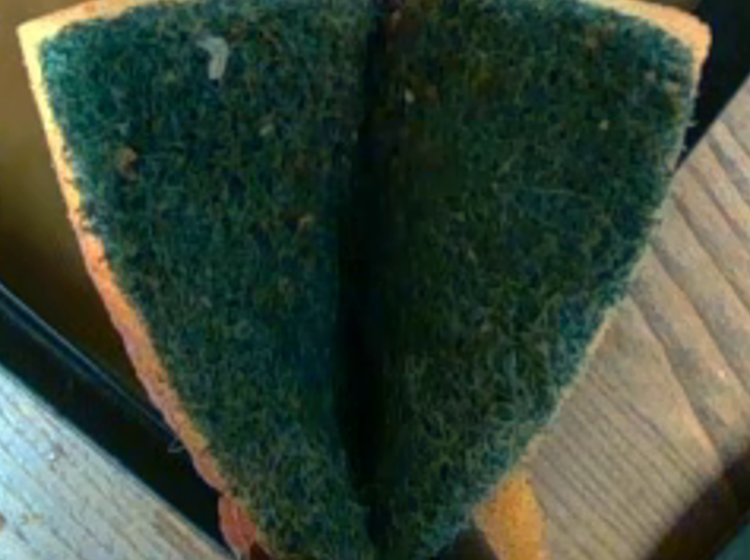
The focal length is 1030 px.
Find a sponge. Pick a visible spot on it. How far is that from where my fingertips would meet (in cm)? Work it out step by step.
Where the fingertips would meet: pixel (357, 548), depth: about 9.5 cm
Sponge: pixel (368, 121), depth: about 8.0 cm
Forward = object depth - fingertip depth = 8.0 - 9.5 = -1.5 cm
Right of the fingertips: about 0.1 cm
Down from the fingertips: about -3.9 cm
Total distance = sqrt(forward^2 + right^2 + down^2) = sqrt((-1.5)^2 + 0.1^2 + (-3.9)^2) = 4.2 cm
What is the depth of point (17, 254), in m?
0.227
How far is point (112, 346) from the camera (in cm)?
23.4
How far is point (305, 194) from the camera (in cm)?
7.6
